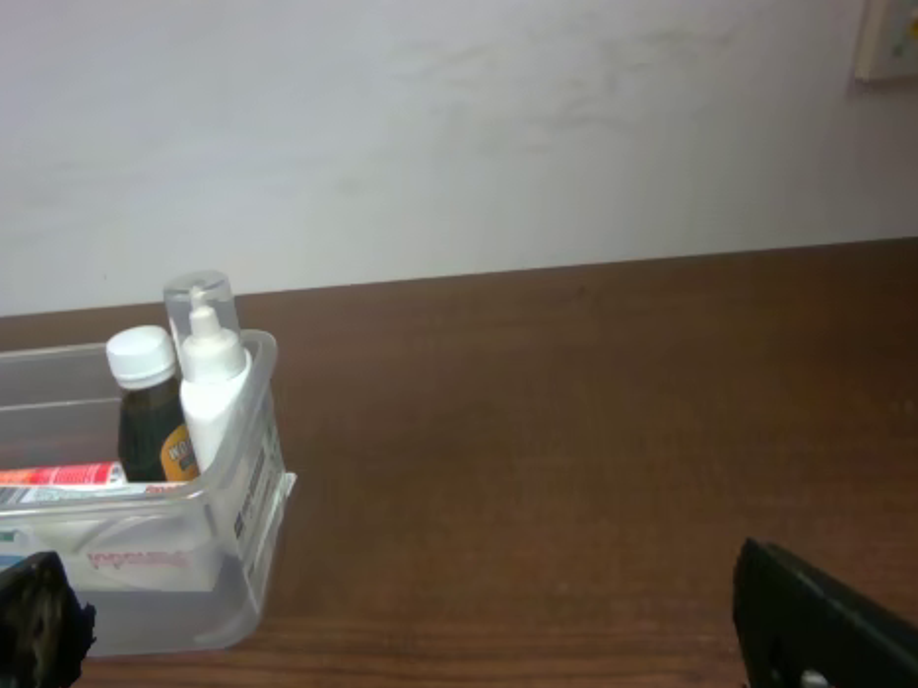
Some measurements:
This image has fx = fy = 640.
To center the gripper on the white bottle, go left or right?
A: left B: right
A: left
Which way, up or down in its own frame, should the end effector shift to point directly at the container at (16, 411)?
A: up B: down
B: down
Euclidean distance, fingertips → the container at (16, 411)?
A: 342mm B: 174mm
A: 342mm
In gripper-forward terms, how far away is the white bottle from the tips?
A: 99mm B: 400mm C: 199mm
C: 199mm
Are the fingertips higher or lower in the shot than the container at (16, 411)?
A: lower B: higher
A: lower
